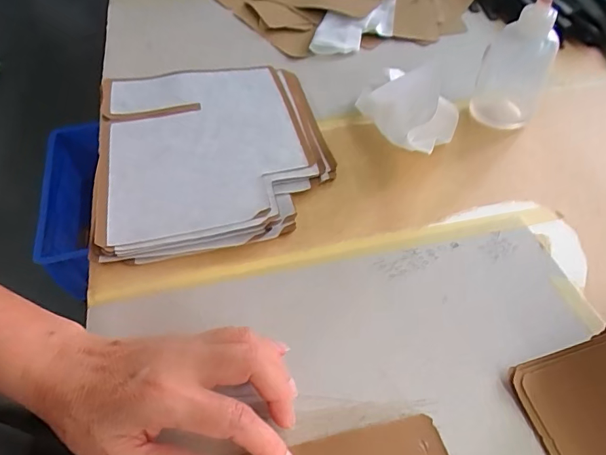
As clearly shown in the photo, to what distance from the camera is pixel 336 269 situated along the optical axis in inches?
13.99

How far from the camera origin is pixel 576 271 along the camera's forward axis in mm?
357

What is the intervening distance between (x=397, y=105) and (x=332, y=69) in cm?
17.4

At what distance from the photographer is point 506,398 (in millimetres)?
292

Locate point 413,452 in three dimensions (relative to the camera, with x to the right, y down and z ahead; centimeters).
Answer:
(6.6, 13.6, 26.8)

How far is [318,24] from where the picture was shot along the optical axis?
1.975 ft

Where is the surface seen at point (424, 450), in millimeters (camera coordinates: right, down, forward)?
(74, 135, 270)

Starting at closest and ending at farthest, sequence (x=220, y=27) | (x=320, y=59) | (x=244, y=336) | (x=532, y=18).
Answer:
(x=244, y=336)
(x=532, y=18)
(x=320, y=59)
(x=220, y=27)

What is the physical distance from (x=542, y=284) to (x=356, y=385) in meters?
0.17

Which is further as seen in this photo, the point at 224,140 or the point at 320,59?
the point at 320,59

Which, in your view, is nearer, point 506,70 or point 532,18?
point 532,18

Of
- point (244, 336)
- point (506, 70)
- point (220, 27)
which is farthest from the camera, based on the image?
point (220, 27)

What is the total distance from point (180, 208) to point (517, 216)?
29.6 centimetres

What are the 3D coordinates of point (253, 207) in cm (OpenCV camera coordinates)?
(-4.1, -1.7, 37.4)

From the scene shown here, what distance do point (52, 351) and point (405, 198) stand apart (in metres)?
0.30

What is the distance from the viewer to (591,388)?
0.27 m

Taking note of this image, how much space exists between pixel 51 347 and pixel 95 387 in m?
0.04

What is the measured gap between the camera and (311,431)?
276mm

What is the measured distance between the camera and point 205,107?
1.526ft

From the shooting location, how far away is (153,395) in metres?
0.23

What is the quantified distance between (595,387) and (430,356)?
3.87 inches

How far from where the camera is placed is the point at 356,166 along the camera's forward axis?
0.44 metres
